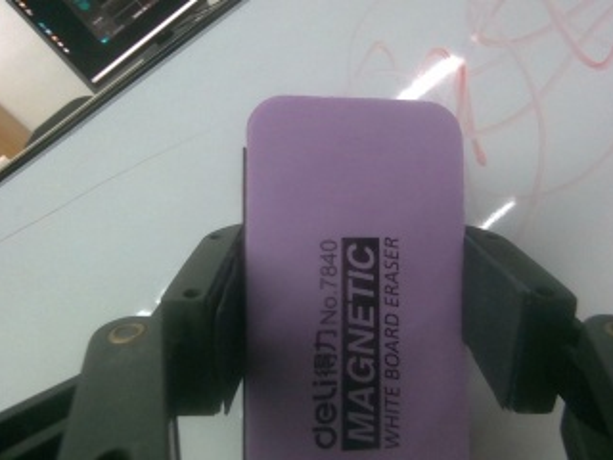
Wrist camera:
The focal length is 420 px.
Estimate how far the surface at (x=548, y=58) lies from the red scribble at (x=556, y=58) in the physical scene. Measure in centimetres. 0.2 centimeters
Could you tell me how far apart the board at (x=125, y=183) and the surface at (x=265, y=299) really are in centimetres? 6.6 centimeters
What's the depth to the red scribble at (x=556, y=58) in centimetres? 12.0 centimeters
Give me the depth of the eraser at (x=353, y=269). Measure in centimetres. 9.0 centimeters
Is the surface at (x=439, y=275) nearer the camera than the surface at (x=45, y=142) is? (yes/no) yes
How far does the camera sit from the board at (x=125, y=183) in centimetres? 12.7 centimeters
